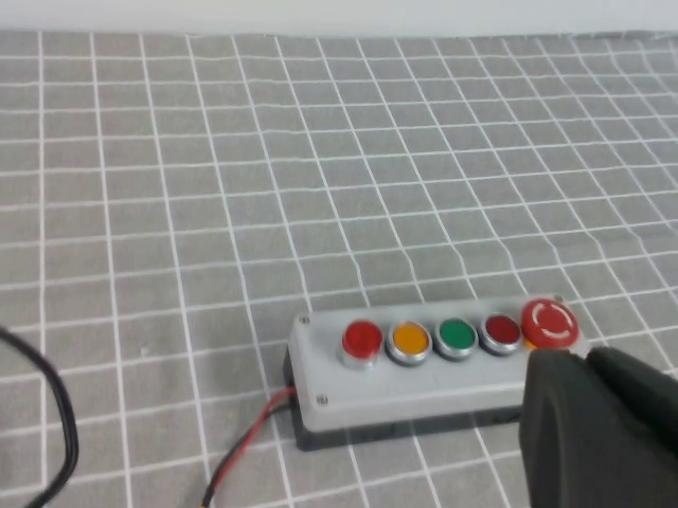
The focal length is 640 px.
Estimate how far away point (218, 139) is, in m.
0.620
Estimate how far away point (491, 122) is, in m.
0.715
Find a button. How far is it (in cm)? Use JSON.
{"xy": [549, 323], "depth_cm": 43.3}
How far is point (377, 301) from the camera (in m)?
0.528
